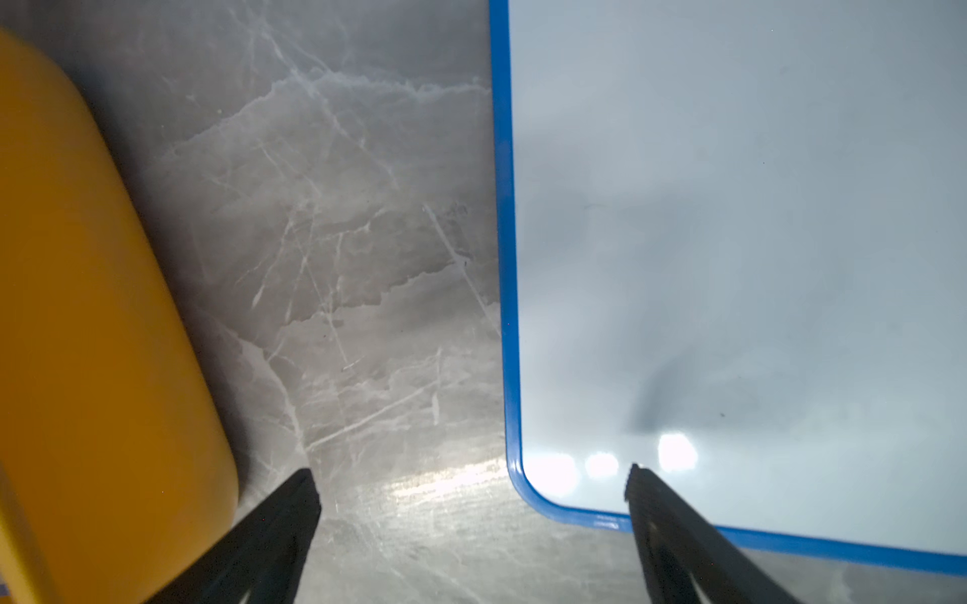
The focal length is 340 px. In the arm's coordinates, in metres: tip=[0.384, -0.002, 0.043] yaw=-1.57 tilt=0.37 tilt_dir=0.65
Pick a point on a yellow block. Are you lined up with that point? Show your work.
Yellow block: at (119, 485)
Where the gripper would land: (497, 425)
Gap right in the image ~ -0.117 m
Gap up in the image ~ -0.010 m
Image right, in the arm's axes = (cos(yaw), sin(yaw)) = (cos(-1.57), sin(-1.57)) = (0.001, -1.000)
Image up, in the arm's axes = (-sin(yaw), cos(yaw)) = (1.000, 0.001)
Move = gap right * image right + gap up * image up = -0.117 * (0.001, -1.000) + (-0.010) * (1.000, 0.001) = (-0.010, 0.117) m
New position = tip + move = (0.384, -0.002) + (-0.010, 0.117) = (0.374, 0.115) m
Distance to move = sqrt((-0.010)**2 + 0.117**2) = 0.117 m
Lined up (within 0.02 m)? 0.117 >= 0.02, so no
